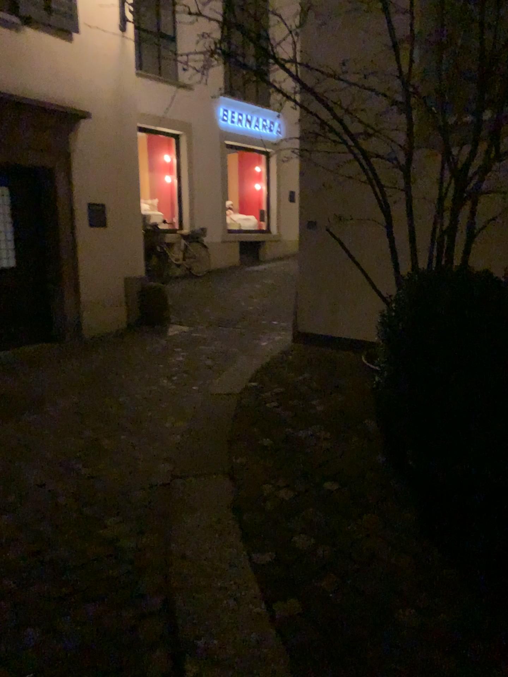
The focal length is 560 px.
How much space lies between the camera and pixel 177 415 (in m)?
3.81

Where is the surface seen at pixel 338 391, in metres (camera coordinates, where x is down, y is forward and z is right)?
(0.43, 3.95, 0.61)

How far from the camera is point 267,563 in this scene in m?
2.02

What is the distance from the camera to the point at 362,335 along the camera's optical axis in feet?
16.3

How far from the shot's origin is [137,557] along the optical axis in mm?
2240

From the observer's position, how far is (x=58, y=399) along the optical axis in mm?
4289

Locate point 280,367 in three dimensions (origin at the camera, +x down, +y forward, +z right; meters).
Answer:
(0.30, 4.62, 0.23)

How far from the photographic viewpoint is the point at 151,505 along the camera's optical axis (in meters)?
2.56

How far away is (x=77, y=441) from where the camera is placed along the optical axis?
3.44 m

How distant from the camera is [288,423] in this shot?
11.1 feet

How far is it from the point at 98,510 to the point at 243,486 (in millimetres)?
692

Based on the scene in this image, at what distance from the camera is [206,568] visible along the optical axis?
2020mm

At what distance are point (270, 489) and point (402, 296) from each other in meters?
1.12

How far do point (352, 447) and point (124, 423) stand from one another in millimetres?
1570

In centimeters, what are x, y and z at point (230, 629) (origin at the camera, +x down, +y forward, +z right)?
(91, 170, -7)
